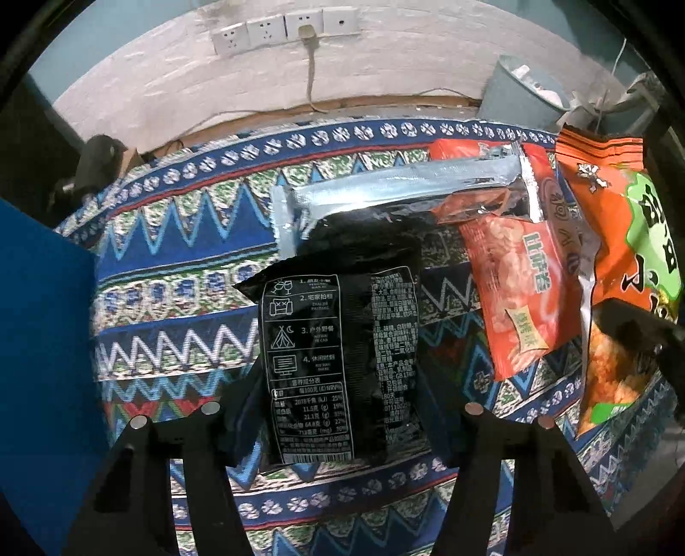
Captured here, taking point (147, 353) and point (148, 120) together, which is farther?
point (148, 120)

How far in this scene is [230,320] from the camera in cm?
12.6

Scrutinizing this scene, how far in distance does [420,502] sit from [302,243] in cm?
16.0

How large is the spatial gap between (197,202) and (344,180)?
90 mm

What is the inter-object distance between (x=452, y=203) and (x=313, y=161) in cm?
8.2

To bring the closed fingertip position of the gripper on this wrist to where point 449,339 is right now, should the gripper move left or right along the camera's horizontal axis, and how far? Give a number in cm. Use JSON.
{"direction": "right", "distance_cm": 6.2}

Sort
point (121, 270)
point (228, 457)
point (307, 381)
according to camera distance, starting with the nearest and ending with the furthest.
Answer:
point (228, 457)
point (307, 381)
point (121, 270)

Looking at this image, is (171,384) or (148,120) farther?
(148,120)

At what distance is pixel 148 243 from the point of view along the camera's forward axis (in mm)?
126

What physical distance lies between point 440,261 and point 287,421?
117 mm

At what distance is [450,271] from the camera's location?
0.475 ft

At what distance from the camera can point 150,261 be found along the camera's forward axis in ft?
0.408

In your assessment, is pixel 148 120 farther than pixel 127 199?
Yes

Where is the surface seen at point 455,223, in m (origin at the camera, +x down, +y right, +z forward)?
(-0.039, 0.068, 0.143)

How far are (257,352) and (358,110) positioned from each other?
29.91 inches

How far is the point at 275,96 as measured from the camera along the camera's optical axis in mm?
562

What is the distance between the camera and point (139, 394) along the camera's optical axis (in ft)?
0.339

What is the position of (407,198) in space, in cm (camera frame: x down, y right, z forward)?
(-4.0, 3.0, 10.9)

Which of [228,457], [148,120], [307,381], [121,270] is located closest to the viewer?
[228,457]

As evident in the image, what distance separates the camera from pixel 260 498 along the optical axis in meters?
0.103

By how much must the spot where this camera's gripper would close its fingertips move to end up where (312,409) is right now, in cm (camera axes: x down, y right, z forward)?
(1.2, -1.1, -3.7)

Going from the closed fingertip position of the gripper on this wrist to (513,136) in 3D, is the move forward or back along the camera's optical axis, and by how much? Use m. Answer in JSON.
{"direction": "forward", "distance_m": 0.022}

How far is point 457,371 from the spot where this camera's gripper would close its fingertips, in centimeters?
6.8

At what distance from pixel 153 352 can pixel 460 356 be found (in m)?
0.172

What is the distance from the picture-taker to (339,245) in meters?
0.115

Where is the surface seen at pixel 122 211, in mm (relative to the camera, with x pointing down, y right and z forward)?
(-52, -148, 126)

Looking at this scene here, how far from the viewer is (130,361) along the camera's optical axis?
0.107 meters
